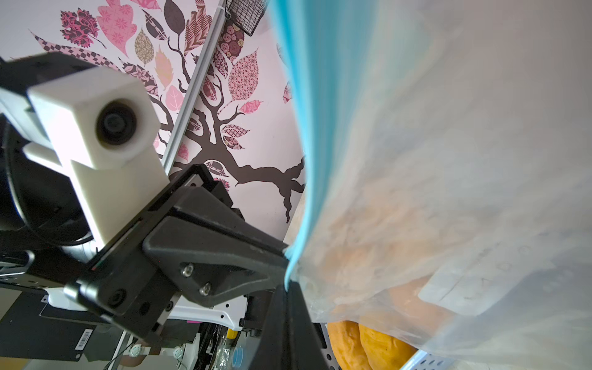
In camera coordinates, the surface at x=69, y=44 has a depth of 52.1 centimetres.
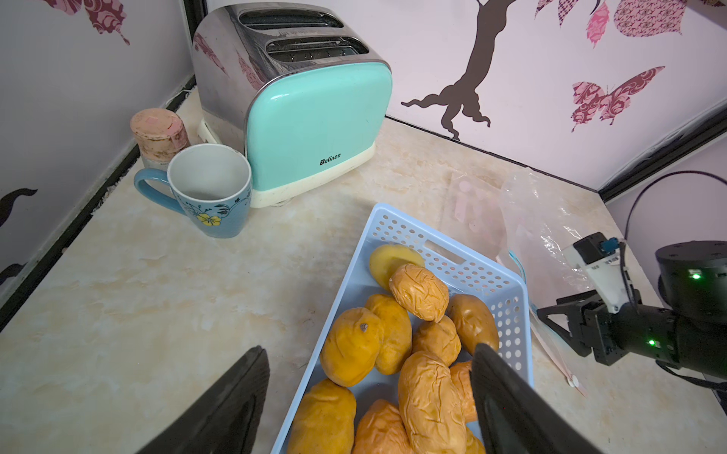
In camera coordinates, the surface at x=272, y=140 has a depth of 30.5 centimetres.
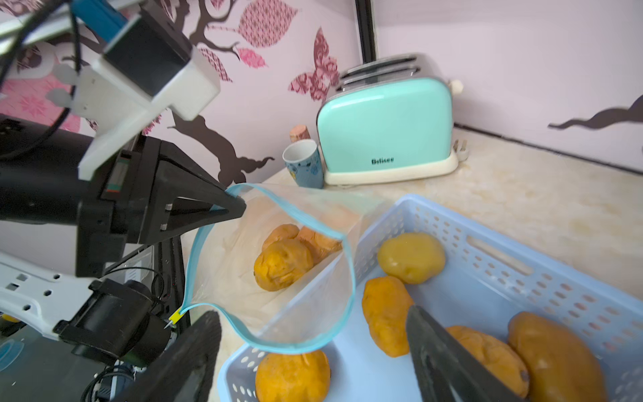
In camera coordinates, the surface at x=371, y=249 has a depth of 33.7 centimetres.
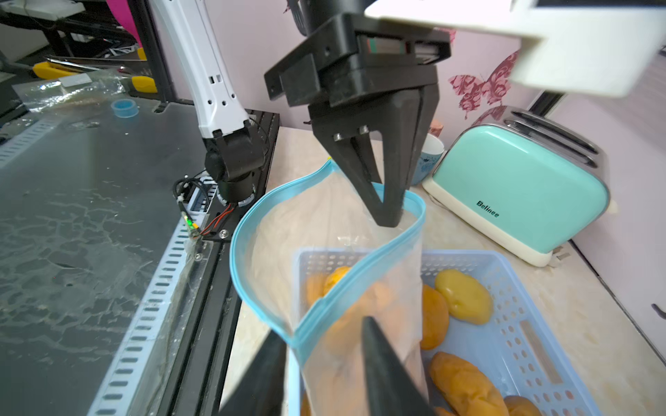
In camera coordinates, the surface at x=455, y=99 has a depth of 65.7 centimetres.
